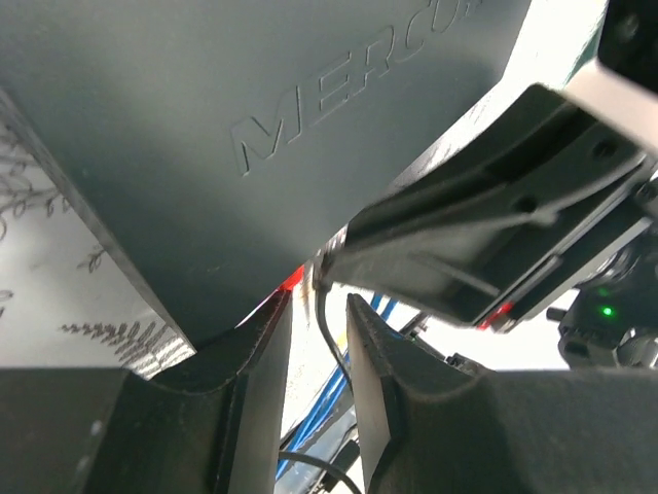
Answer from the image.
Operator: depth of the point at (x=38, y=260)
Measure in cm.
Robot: 8.0
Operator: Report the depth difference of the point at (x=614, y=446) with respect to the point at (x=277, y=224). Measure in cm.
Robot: -6.9
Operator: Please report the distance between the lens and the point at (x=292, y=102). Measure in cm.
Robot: 8.0
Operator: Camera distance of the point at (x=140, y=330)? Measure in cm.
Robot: 11.7
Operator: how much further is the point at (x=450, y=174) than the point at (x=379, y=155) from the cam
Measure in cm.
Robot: 4.7
